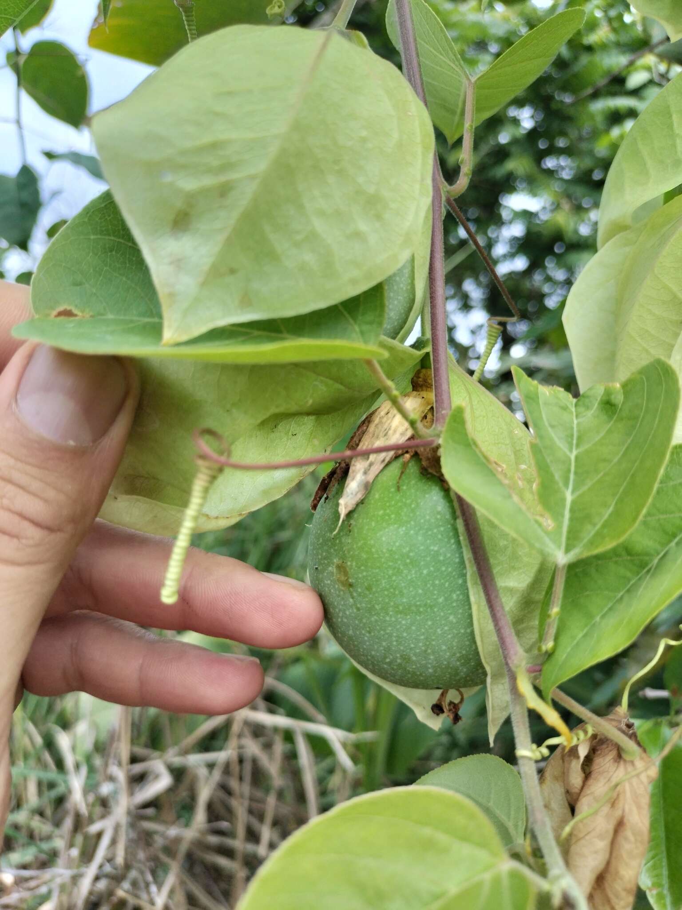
- Next: overall length of the lobed leaf near (x=500, y=544).
1) 87 millimeters 2) 41 millimeters 3) 9 millimeters 4) 20 millimeters
- 1
- What's the overall length of the green passion fruit near (x=398, y=580)?
1) 53 millimeters 2) 84 millimeters
- 1
- How much distance lies between the lobed leaf near (x=500, y=544) and the green passion fruit near (x=398, y=580), point to point?
1) 12 millimeters 2) 57 millimeters 3) 124 millimeters 4) 26 millimeters
- 4
- camera to the green passion fruit near (x=398, y=580) distance pls
1) 274 millimeters 2) 398 millimeters 3) 578 millimeters
- 1
- depth from camera for the large green leaf near (x=132, y=307)
1) 128 millimeters 2) 64 millimeters 3) 254 millimeters
- 3
